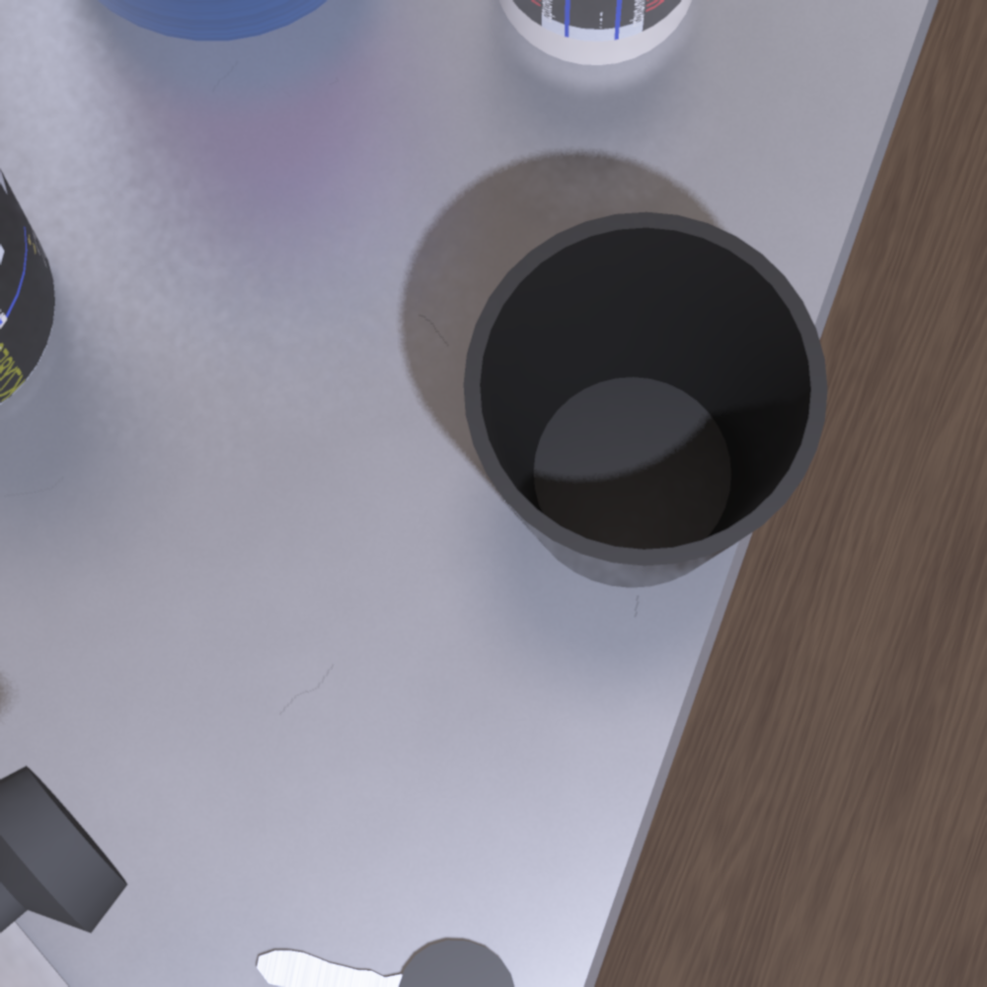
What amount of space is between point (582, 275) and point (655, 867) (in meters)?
0.764

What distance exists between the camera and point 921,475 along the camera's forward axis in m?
1.374

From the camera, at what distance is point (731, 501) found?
2.127ft

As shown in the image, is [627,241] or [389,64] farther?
[389,64]

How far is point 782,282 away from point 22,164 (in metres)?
0.180

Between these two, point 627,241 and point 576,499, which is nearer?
point 627,241

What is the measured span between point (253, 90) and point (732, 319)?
0.128 meters

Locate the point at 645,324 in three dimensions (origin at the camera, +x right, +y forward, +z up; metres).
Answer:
(0.030, 0.634, 0.034)

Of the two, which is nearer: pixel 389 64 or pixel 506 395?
pixel 506 395

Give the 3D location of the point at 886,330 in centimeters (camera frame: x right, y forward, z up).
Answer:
(17.1, 138.8, 7.1)

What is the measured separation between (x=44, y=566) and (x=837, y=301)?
2.550ft

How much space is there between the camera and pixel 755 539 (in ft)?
4.493

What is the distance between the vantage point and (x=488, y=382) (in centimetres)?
59.3

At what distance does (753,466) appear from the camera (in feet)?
2.075

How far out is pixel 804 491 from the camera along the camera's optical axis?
4.506ft

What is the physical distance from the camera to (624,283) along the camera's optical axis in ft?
2.016

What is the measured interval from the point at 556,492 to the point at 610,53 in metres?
0.095

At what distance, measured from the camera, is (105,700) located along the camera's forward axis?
2.142 ft

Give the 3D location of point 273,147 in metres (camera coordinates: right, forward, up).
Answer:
(-0.047, 0.677, 0.073)

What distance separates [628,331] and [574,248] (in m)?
0.049

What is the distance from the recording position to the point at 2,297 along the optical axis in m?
0.615
